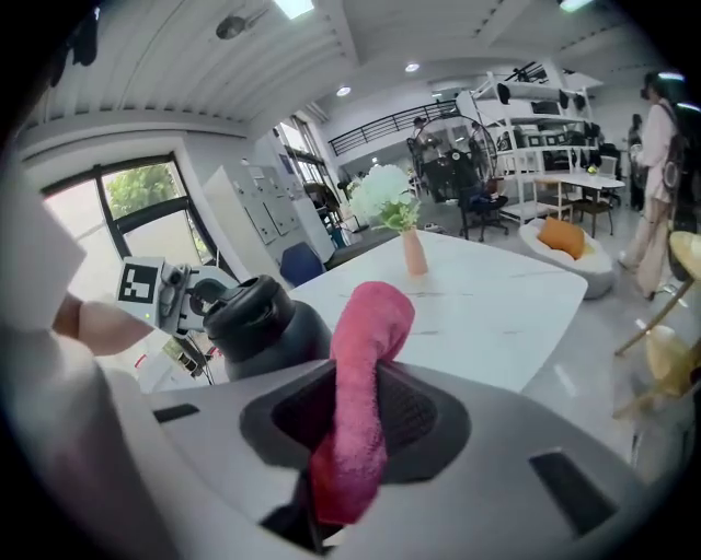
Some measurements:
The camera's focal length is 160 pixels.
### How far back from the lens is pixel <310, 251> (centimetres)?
153.2 centimetres.

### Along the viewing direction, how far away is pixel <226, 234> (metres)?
1.477 metres.

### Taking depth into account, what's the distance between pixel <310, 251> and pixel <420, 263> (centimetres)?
128.6 centimetres.

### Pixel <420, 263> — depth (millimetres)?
421 millimetres.

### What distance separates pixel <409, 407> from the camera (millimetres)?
64 millimetres.

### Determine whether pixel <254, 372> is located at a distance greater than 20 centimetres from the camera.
No.

